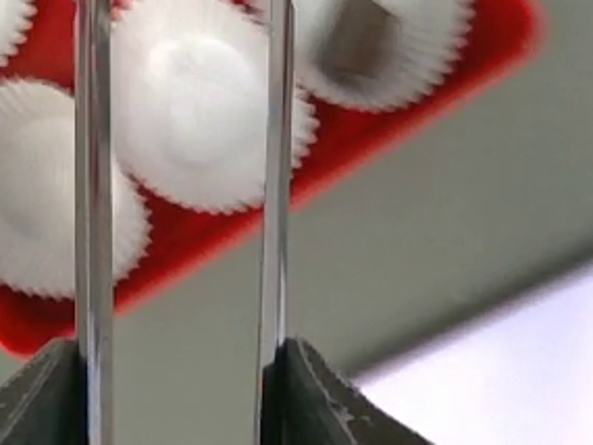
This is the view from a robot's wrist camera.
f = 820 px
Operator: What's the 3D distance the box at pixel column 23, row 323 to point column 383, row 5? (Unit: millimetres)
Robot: Approx. 166 millimeters
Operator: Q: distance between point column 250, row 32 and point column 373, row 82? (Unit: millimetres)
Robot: Approx. 47 millimeters
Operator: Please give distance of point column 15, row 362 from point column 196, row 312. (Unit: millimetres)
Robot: Approx. 74 millimeters
